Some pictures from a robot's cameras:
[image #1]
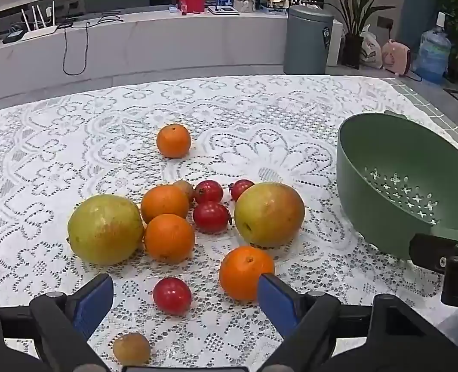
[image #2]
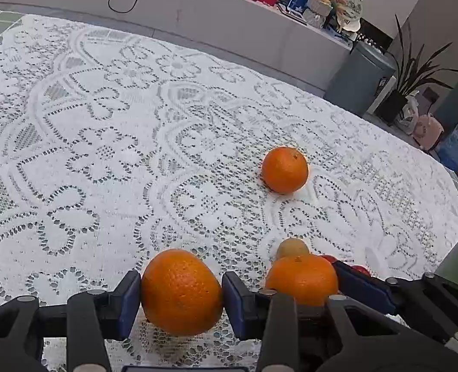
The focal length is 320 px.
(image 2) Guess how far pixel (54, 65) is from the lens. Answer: About 0.30 meters.
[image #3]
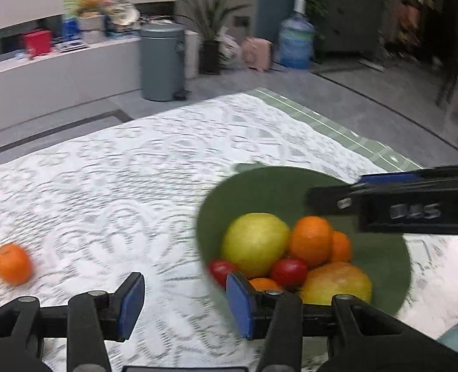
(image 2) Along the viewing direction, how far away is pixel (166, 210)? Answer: 0.24 meters from the camera.
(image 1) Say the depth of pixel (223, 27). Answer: The camera is 1.63 meters from pixel (223, 27).
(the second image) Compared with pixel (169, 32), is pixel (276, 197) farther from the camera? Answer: No
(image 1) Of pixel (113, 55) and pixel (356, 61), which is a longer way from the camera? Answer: Pixel (356, 61), I'd say.
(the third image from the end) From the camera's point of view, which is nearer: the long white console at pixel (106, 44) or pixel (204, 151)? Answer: Pixel (204, 151) is in front.
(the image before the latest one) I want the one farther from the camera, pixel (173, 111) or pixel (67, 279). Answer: Pixel (173, 111) lies farther out.
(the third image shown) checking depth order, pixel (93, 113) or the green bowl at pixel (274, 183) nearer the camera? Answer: The green bowl at pixel (274, 183), by the look of it.
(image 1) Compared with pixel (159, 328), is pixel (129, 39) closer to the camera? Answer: No
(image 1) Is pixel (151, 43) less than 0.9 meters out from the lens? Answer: No
